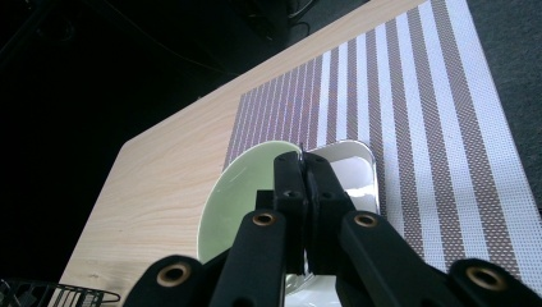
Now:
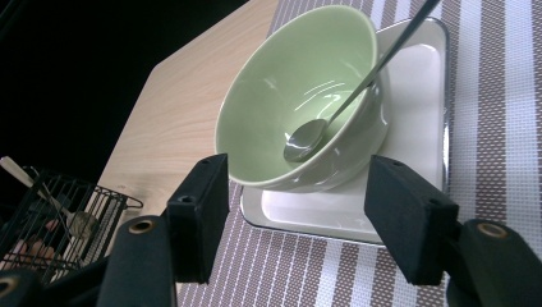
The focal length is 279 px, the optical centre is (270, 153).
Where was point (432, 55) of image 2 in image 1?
[367, 167]
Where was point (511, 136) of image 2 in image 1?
[426, 242]
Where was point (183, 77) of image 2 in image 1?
[155, 159]
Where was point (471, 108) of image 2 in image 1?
[398, 215]
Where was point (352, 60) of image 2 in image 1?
hidden
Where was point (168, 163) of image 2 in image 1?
[145, 250]
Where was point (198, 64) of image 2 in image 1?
[170, 147]
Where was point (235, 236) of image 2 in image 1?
out of view
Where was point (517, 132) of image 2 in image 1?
[429, 238]
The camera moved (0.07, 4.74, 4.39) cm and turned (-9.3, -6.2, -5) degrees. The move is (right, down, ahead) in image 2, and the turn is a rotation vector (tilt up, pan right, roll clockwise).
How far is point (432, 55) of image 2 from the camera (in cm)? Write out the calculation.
In image 1: (367, 167)
Lens distortion: small
With the camera's turn undone = (367, 167) rotated by (9.3, 6.2, 5) degrees = (403, 131)
Parallax in y = 131 - 55 = 76 px
Pixels from centre = 131 - 153 = -22 px
Depth = (focal length × move down - pixels from centre × move ahead) / parallax = (279 × 4.74 - (-22) × 4.39) / 76 = (1322.46 - (-96.58)) / 76 = 1419.04 / 76 = 18.7 cm
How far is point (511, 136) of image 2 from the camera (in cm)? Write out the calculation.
In image 1: (426, 242)
Lens distortion: small
With the camera's turn undone = (426, 242) rotated by (9.3, 6.2, 5) degrees = (454, 213)
Parallax in y = 213 - 136 = 77 px
Pixels from centre = 213 - 153 = 60 px
Depth = (focal length × move down - pixels from centre × move ahead) / parallax = (279 × 4.74 - 60 × 4.39) / 77 = (1322.46 - 263.4) / 77 = 1059.06 / 77 = 13.8 cm
